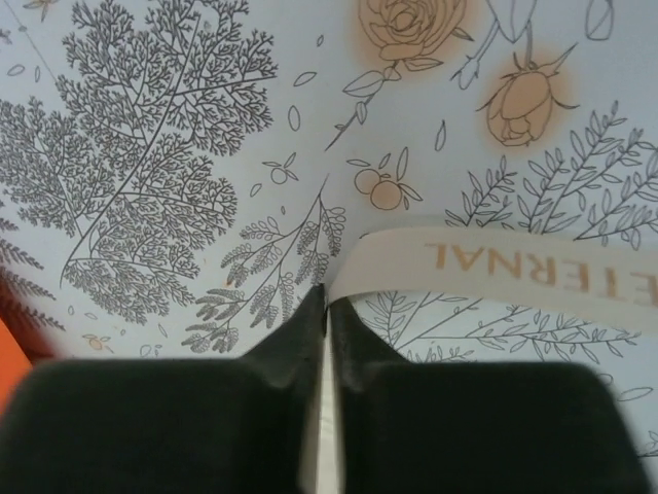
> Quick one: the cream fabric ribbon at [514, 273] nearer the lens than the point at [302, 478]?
no
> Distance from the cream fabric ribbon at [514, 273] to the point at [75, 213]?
0.173 metres
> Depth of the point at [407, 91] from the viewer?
0.113 metres
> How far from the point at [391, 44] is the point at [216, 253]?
0.098 metres
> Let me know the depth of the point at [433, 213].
0.127 metres
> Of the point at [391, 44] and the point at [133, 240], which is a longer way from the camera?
the point at [133, 240]
